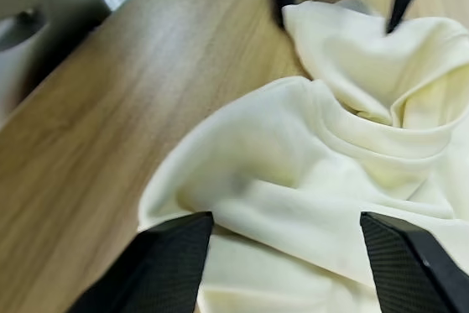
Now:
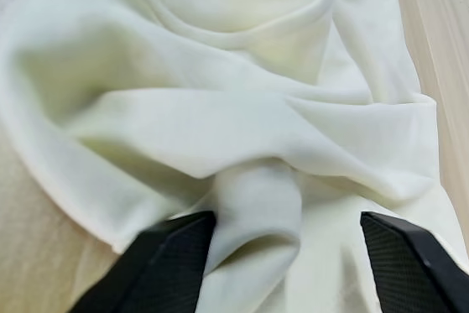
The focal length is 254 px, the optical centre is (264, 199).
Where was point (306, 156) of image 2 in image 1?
hidden
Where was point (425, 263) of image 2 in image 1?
on the gripper
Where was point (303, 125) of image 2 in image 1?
hidden
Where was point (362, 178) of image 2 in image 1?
out of view
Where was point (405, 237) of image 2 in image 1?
on the gripper
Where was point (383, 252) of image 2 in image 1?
on the gripper
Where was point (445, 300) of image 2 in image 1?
on the gripper
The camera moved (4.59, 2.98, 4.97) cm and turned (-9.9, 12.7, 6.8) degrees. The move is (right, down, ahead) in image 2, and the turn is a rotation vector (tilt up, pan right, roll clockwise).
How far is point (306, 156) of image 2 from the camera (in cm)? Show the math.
In image 1: hidden, so can't triangulate
Depth by eye ≈ 9.8 cm
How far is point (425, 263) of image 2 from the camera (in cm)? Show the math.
In image 1: it moves with the camera, so can't triangulate
Depth by eye ≈ 6.0 cm
